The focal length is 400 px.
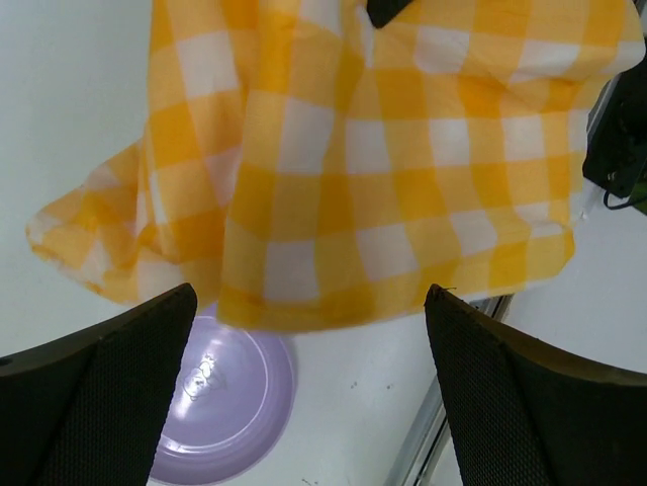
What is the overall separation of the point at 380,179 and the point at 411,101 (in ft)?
0.148

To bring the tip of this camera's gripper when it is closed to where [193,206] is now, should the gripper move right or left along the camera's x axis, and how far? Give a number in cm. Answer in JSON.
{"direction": "left", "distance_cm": 5.2}

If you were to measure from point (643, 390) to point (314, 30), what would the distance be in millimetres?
159

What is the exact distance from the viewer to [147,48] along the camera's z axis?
423 millimetres

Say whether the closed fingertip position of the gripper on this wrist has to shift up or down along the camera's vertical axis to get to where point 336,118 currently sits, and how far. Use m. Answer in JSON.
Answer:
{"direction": "up", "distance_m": 0.073}

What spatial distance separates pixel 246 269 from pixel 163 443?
0.347m

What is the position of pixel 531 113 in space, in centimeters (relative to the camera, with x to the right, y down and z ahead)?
(11.8, -7.5, 22.3)

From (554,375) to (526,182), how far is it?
0.604ft

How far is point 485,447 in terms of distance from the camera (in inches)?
3.62

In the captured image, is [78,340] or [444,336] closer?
[78,340]

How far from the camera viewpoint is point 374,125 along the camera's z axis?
0.192 metres

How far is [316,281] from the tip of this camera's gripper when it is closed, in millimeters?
28

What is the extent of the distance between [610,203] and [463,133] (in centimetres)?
38.9

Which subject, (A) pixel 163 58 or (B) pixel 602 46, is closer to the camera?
(A) pixel 163 58

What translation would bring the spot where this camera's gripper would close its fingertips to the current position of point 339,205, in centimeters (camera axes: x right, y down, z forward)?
(1.3, -3.6, 3.2)

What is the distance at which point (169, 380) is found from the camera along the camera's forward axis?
12.5cm

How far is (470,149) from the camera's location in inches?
8.48

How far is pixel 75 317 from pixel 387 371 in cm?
34.1

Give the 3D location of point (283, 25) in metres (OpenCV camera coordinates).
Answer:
(-0.016, -0.088, 0.157)

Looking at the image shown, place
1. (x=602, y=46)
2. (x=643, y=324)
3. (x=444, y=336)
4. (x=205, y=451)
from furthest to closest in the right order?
(x=643, y=324) > (x=205, y=451) > (x=602, y=46) > (x=444, y=336)

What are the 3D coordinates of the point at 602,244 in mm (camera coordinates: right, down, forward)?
(342, -3, 483)

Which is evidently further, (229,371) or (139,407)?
(229,371)

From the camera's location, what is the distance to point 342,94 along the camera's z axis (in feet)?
0.575

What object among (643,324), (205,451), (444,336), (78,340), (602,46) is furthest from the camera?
(643,324)

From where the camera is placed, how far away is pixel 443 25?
0.194 m

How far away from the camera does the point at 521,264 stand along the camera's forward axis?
225mm

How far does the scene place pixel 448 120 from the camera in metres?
0.210
